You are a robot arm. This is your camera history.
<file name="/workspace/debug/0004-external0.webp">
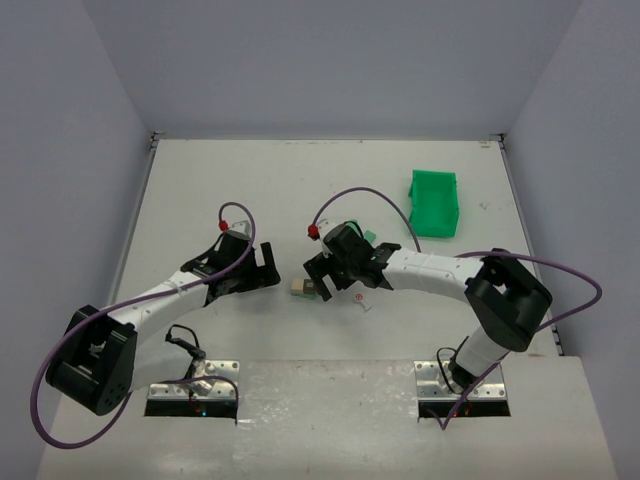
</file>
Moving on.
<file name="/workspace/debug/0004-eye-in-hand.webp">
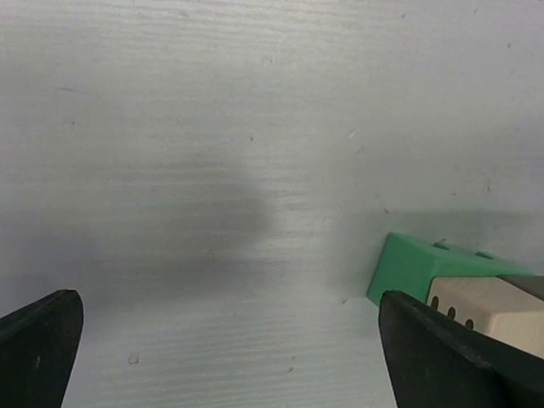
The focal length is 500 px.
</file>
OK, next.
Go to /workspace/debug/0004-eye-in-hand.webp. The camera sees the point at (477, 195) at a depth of 21.0 cm.
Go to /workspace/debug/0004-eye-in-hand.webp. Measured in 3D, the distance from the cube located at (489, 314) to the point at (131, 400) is 12.5 cm.
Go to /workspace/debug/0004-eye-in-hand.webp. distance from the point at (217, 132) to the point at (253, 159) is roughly 1.5 cm
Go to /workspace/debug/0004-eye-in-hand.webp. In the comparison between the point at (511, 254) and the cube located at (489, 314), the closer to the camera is the cube located at (489, 314).
